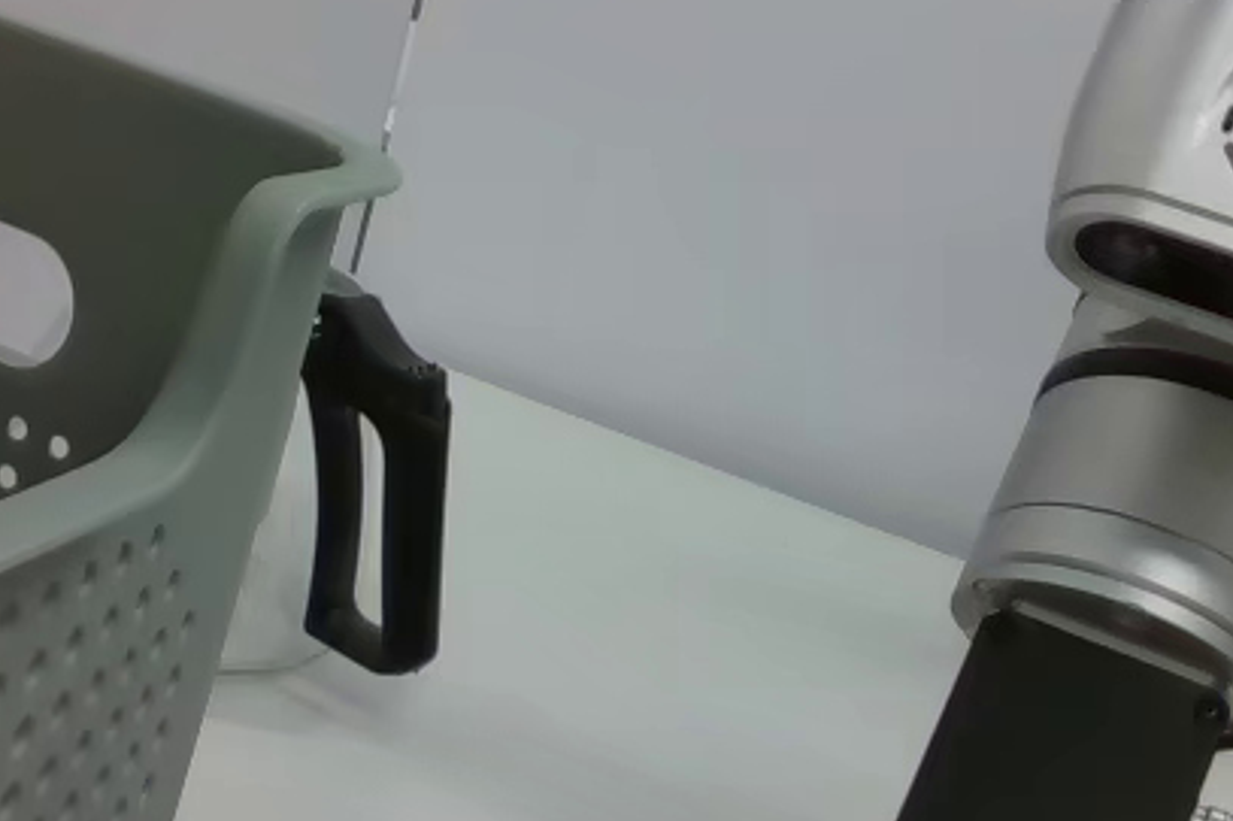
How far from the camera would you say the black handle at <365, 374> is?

0.512m.

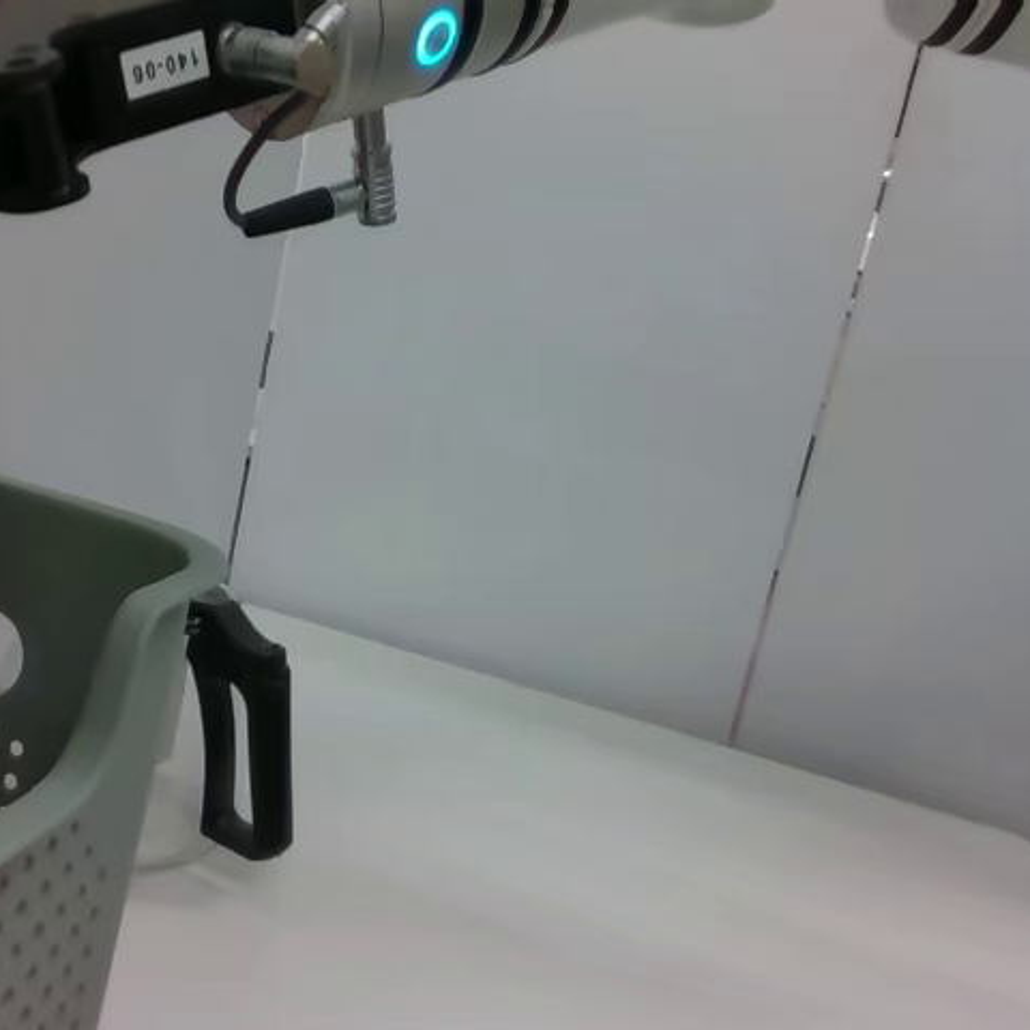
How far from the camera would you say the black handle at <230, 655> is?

0.538m.

